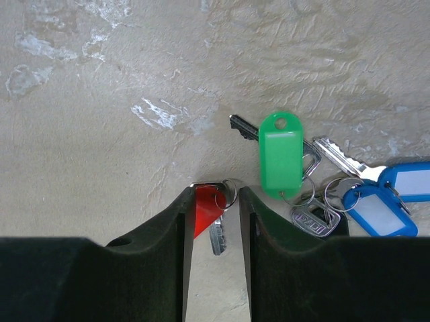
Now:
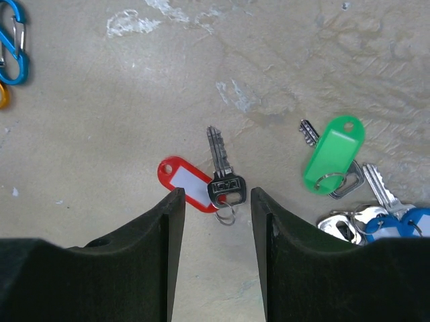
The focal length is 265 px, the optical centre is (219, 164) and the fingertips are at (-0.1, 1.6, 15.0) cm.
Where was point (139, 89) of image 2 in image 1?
[64, 139]
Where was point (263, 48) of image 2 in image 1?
[160, 56]
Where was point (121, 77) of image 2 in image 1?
[43, 134]
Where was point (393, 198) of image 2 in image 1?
[359, 165]
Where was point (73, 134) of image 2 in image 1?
[28, 200]
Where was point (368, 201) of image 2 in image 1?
[336, 175]
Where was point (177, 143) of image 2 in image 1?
[122, 178]
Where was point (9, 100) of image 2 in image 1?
out of view
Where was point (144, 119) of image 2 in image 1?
[82, 165]
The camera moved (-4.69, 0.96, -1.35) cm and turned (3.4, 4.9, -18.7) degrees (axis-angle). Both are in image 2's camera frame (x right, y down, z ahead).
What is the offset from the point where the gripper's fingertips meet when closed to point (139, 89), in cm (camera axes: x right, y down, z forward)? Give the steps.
Same point in image 1: (64, 139)
Lens distortion: small
With the camera's turn undone = (64, 139) rotated by (-3.4, -4.9, 18.7) degrees = (49, 99)
Parallax in x = 49 − 139 = -90 px
Pixels from centre = 49 − 219 = -170 px
Depth = (focal length × move right − pixels from centre × move ahead) / parallax = (265 × (-4.69) − (-170) × (-1.35)) / (-90) = (-1242.85 − 229.5) / (-90) = -1472.35 / (-90) = 16.4 cm
Right of the camera = (x − centre x) × depth / focal length = (139 − 219) × 16.4 / 265 = -5.0 cm
Down from the camera = (y − centre y) × depth / focal length = (89 − 164) × 16.4 / 265 = -4.6 cm
Offset = (right, down, depth) − fingertips = (-5.0, -4.6, 16.4) − (-0.1, 1.6, 15.0) = (-4.9, -6.2, 1.4) cm
Between the fingers? no
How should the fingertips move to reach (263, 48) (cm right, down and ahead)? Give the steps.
Same point in image 1: (160, 56)
Lens distortion: small
With the camera's turn undone = (160, 56) rotated by (-3.4, -4.9, 18.7) degrees = (173, 55)
Parallax in x = 173 − 263 = -90 px
Pixels from centre = 173 − 219 = -46 px
Depth = (focal length × move right − pixels from centre × move ahead) / parallax = (265 × (-4.69) − (-46) × (-1.35)) / (-90) = (-1242.85 − 62.1) / (-90) = -1304.95 / (-90) = 14.5 cm
Right of the camera = (x − centre x) × depth / focal length = (263 − 219) × 14.5 / 265 = 2.4 cm
Down from the camera = (y − centre y) × depth / focal length = (48 − 164) × 14.5 / 265 = -6.3 cm
Offset = (right, down, depth) − fingertips = (2.4, -6.3, 14.5) − (-0.1, 1.6, 15.0) = (2.5, -7.9, -0.5) cm
Between the fingers? no
